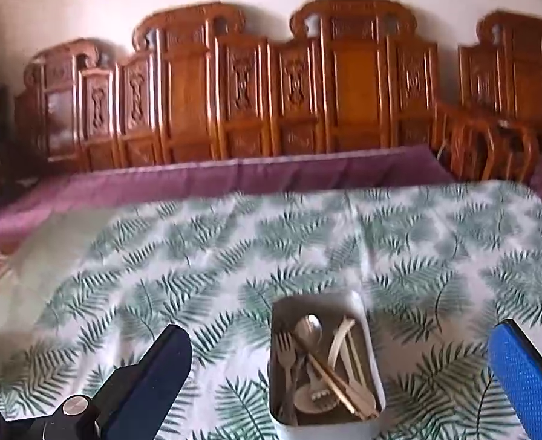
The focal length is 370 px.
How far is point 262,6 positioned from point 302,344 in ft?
4.618

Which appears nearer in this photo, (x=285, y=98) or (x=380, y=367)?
(x=380, y=367)

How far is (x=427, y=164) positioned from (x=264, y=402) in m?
1.135

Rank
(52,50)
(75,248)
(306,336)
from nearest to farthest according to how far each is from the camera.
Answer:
(306,336) < (75,248) < (52,50)

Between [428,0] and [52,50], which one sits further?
[52,50]

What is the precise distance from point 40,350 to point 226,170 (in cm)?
101.8

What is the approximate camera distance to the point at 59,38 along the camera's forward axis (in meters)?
1.506

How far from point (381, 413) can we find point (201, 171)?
1.244 meters

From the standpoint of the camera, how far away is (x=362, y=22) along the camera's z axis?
52.81 inches

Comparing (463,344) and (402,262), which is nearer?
(463,344)

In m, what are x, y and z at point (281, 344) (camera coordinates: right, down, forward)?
(0.011, 0.166, 0.482)

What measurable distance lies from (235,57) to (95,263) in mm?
1068

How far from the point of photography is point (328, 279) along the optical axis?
61.8 centimetres

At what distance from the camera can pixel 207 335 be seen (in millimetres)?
533

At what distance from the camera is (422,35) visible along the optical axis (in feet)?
4.466

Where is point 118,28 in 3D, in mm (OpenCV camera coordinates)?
(-750, -876, 1476)

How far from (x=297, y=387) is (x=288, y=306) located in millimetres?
124

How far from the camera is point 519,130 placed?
3.004ft

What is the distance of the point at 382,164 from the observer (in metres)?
1.328

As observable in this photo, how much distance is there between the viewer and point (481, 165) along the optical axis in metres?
1.011

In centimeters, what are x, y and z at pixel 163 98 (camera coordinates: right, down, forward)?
(-48.6, -52.5, 153.1)

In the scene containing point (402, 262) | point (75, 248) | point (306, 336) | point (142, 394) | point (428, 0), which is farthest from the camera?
point (428, 0)

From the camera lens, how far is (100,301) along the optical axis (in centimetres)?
62.3
